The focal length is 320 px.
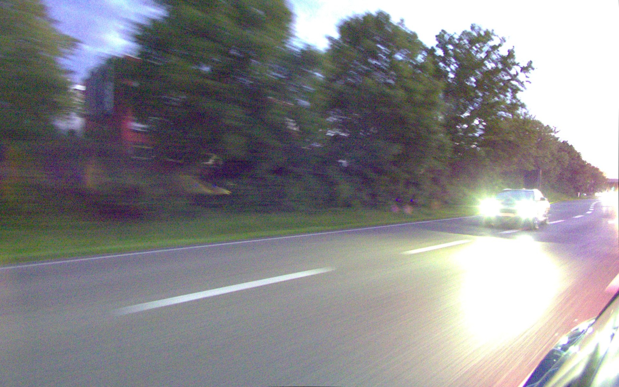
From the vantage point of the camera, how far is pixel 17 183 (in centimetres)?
968

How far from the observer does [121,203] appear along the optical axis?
38.1ft

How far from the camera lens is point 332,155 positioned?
20023mm

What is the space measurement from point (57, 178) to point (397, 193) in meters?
18.9

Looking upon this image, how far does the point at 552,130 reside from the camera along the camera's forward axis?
5086 cm

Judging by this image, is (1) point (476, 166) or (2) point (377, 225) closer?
(2) point (377, 225)

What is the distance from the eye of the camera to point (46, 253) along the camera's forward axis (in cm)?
757

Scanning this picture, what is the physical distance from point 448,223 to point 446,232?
10.8 feet

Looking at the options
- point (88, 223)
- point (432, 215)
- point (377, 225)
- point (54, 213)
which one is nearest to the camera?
point (54, 213)

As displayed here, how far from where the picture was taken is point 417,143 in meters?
19.9

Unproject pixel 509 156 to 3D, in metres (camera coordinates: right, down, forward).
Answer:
(18.34, -2.88, 28.69)

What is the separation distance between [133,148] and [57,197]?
11.1ft

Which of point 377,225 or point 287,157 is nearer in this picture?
point 377,225

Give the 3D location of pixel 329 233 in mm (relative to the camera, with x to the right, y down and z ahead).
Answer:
(832, 1429, 10911)

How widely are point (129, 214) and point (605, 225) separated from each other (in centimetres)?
2011

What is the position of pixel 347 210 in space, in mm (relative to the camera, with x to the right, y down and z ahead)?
(2335, 1109, 17858)

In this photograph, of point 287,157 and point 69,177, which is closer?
point 69,177

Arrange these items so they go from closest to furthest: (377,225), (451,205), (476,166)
(377,225) → (451,205) → (476,166)

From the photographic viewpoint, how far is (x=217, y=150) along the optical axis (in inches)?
533

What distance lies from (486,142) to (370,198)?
18.9 meters

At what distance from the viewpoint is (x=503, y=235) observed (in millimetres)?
10539

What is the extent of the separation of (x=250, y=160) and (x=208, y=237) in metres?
6.91

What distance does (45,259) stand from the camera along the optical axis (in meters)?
6.73
